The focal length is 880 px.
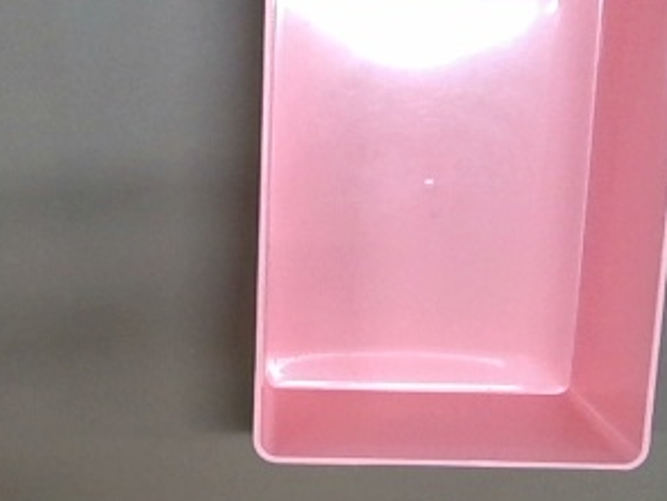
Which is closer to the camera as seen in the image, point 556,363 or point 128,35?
point 128,35

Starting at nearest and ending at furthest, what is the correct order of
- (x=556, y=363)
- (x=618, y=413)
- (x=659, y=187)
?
(x=659, y=187) → (x=618, y=413) → (x=556, y=363)

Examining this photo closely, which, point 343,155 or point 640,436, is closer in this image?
point 640,436

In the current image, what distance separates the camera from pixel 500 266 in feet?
2.092

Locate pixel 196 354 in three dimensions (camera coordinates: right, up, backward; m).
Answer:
(-0.099, -0.075, -0.629)

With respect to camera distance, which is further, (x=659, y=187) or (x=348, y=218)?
(x=348, y=218)

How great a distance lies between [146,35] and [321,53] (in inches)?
4.66

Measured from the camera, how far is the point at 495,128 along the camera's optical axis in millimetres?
615

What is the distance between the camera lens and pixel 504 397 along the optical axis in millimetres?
649

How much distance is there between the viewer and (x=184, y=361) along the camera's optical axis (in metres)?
0.629

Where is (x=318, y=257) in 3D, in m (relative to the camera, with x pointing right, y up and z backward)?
(-0.012, -0.004, -0.623)

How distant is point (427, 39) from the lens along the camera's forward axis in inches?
23.50

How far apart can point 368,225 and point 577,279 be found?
0.152 meters

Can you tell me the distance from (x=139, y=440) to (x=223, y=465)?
0.064 meters

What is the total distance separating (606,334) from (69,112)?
388 mm

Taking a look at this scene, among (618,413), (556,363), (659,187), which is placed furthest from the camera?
(556,363)

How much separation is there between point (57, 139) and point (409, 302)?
10.70 inches

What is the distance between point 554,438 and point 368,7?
1.001 ft

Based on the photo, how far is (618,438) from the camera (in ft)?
1.914

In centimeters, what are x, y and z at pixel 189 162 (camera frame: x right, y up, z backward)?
(-10.0, 6.1, -59.8)

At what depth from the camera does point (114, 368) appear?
2.048 feet

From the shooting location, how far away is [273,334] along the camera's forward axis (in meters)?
0.632

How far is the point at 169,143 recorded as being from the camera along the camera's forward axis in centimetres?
59.4
